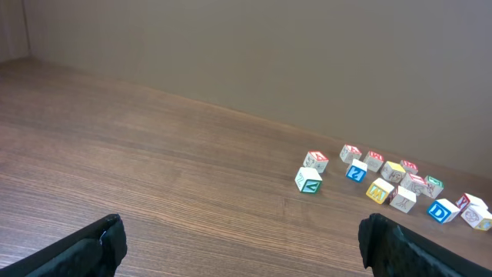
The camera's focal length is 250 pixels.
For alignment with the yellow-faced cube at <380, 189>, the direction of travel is right.
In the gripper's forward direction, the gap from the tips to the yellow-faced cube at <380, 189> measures 28 centimeters.
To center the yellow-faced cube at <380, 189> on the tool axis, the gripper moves 23 centimeters to the right and 20 centimeters down.
